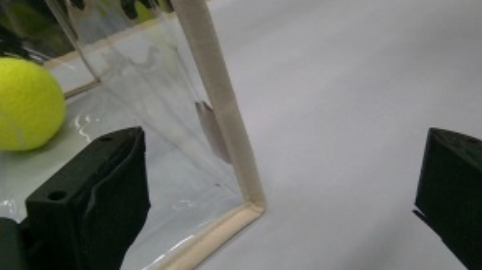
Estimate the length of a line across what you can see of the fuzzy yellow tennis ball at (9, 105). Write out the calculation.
Physical size ≈ 6.2 cm
Edges: (9, 58), (9, 149)
Size in pixels = 149 − 58 = 91 px
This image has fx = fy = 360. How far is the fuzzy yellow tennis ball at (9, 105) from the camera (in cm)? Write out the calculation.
Depth = focal length × physical size / size in pixels = 360 × 6.2 / 91 = 24.5 cm
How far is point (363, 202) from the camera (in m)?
0.180
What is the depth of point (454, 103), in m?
0.231
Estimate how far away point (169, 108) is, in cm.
23.3
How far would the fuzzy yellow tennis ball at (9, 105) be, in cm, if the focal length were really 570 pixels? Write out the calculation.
Depth = focal length × physical size / size in pixels = 570 × 6.2 / 91 = 38.8 cm
